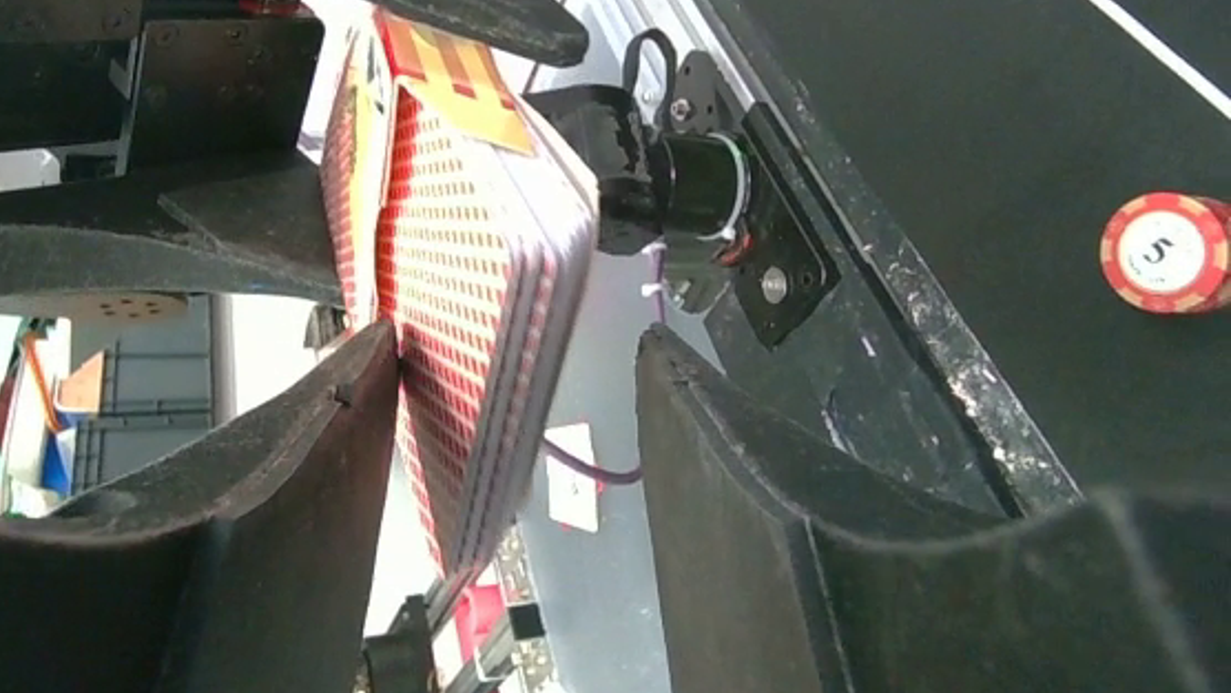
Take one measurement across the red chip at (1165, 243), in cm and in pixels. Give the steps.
Real span ≈ 4.0 cm
Edges: (1165, 193), (1165, 313)
Apparent span = 313 − 193 = 120 px
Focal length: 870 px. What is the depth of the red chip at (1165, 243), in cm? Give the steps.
Distance = focal length × real span / apparent span = 870 × 4.0 / 120 = 29.0 cm
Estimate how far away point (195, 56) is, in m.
0.205
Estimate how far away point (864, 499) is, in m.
0.074
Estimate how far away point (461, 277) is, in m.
0.130
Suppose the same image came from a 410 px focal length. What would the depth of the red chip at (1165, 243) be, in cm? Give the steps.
Distance = focal length × real span / apparent span = 410 × 4.0 / 120 = 13.7 cm
